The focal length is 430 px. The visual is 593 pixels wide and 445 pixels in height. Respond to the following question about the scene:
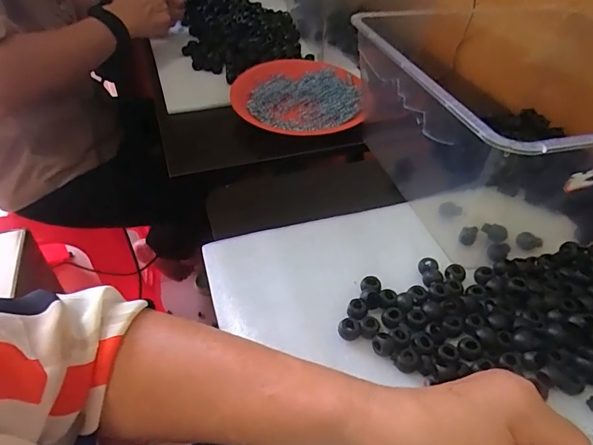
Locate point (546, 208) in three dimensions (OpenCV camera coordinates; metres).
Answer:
(0.268, -0.015, 0.461)

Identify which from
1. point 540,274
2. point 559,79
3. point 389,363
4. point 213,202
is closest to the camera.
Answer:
point 389,363

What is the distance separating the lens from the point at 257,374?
270 millimetres

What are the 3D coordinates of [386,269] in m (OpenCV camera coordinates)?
(0.083, 0.043, 0.394)

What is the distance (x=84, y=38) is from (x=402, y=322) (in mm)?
525

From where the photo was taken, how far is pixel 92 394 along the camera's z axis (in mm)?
279

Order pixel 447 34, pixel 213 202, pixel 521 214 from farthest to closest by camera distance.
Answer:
pixel 447 34 → pixel 213 202 → pixel 521 214

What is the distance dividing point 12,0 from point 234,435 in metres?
0.63

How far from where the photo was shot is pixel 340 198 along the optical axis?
0.56 meters

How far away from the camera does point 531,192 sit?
0.46m

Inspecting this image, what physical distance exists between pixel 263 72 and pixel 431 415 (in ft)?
1.70

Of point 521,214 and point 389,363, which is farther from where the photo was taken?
point 521,214

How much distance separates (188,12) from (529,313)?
2.447 ft

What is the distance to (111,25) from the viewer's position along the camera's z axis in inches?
25.07

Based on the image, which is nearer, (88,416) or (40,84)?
(88,416)

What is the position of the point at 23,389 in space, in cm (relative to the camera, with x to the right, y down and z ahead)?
(-15.0, 9.1, 23.6)

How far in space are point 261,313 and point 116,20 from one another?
520mm

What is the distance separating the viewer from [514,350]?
1.066 ft

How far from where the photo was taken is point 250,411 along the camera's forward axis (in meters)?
0.26

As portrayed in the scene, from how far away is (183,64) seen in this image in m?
0.70

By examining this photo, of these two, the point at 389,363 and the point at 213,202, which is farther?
the point at 213,202

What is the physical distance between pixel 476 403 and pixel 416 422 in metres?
0.04

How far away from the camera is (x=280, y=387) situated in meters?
0.26
